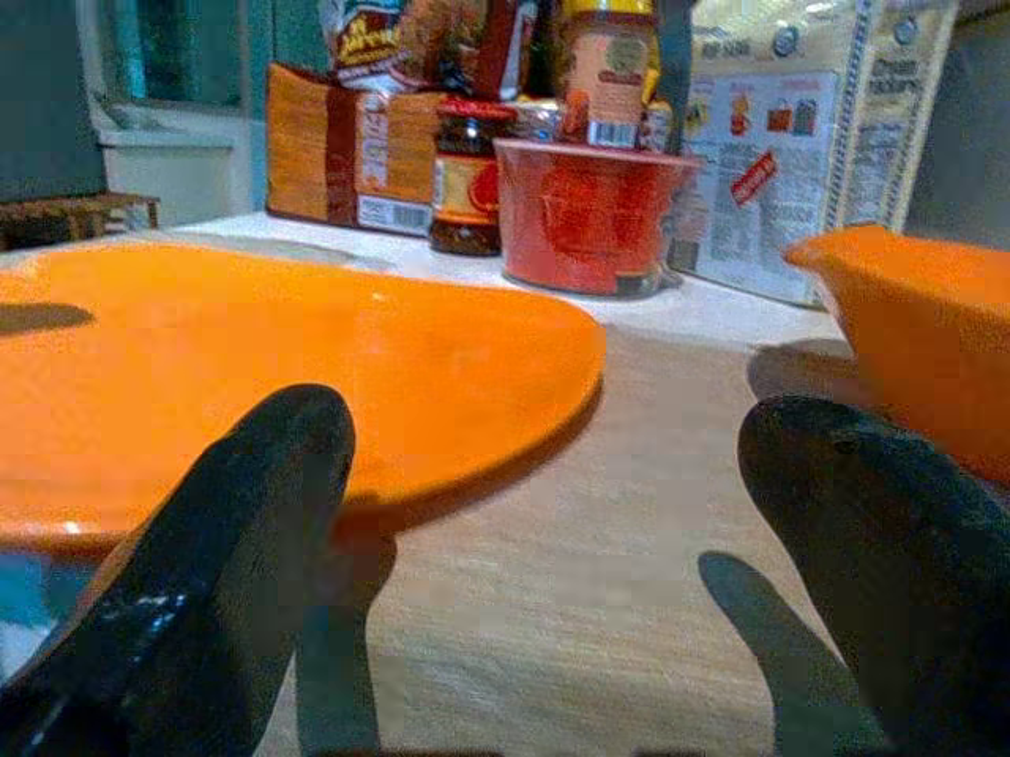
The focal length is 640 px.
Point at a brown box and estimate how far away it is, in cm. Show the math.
Position in the image: (349, 150)
Endpoints: (339, 225), (357, 90)
Apparent size = sqrt((357 - 339)^2 + (225 - 90)^2) = 136 px
True size: about 10.6 cm
Distance = focal length * true size / apparent size = 640 * 10.6 / 136 = 49.9 cm
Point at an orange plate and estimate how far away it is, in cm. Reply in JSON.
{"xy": [458, 377], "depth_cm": 20.9}
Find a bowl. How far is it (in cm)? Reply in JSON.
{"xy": [920, 306], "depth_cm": 15.7}
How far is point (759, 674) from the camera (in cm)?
11.2
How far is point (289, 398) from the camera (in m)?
0.090
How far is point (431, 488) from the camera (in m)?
0.135
